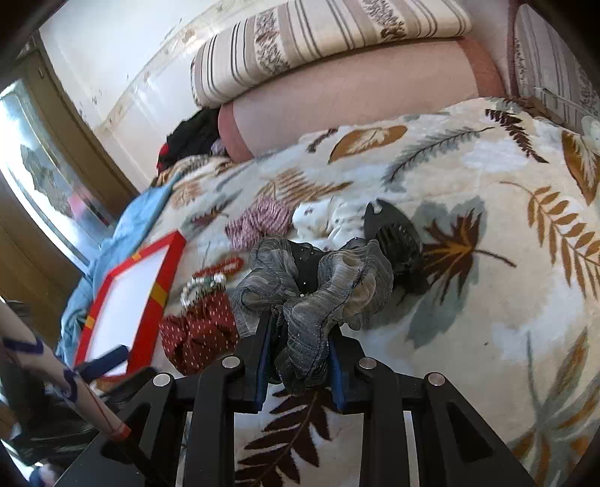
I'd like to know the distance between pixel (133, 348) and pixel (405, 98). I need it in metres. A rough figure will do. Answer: 0.65 metres
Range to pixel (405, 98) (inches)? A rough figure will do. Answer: 15 inches
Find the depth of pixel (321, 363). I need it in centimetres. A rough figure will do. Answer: 10 centimetres
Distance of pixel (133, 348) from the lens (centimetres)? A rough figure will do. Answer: 20 centimetres
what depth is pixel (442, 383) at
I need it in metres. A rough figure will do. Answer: 0.06 metres
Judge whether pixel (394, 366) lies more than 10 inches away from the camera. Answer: no
